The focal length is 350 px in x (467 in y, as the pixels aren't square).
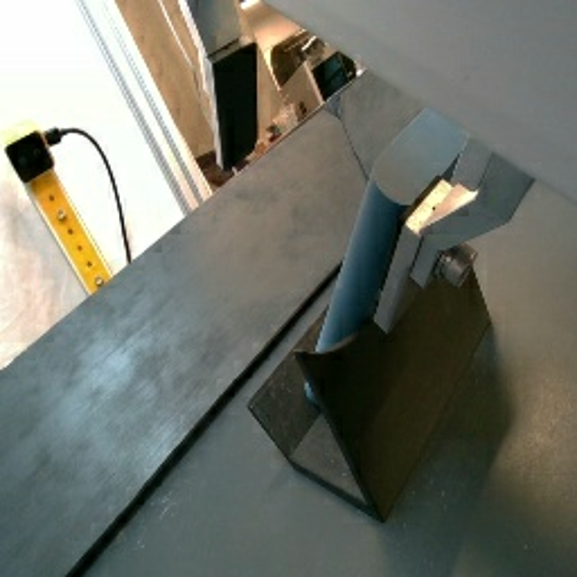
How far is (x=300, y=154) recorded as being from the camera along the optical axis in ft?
1.83

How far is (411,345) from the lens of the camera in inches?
6.99

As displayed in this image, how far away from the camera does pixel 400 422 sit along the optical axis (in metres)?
0.17

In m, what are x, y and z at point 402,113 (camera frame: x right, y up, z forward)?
(0.165, 0.182, 0.480)

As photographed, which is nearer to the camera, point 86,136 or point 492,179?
point 492,179

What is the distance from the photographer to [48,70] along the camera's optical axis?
503mm

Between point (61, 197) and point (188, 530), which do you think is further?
point (61, 197)

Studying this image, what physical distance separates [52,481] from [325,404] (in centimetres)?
30.2

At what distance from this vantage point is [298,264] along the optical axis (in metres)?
0.45

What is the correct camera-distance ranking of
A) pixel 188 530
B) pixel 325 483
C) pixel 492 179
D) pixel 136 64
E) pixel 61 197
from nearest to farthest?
pixel 492 179 → pixel 325 483 → pixel 188 530 → pixel 61 197 → pixel 136 64

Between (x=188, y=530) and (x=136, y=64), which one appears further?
(x=136, y=64)

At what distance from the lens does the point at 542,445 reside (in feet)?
0.47

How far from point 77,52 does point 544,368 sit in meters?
0.63

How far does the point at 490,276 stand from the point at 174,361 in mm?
301

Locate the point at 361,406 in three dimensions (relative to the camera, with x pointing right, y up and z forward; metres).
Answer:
(0.036, -0.039, 0.159)

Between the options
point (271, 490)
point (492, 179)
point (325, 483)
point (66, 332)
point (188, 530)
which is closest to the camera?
point (492, 179)

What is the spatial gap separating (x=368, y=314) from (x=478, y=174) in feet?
0.26

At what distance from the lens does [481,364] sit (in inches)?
7.66

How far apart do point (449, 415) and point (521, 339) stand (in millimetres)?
52

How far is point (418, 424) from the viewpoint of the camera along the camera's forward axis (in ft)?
0.58

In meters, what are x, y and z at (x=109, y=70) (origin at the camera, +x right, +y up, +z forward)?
(-0.265, 0.254, 0.538)

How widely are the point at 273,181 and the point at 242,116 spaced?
0.39 metres

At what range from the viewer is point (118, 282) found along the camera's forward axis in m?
0.44
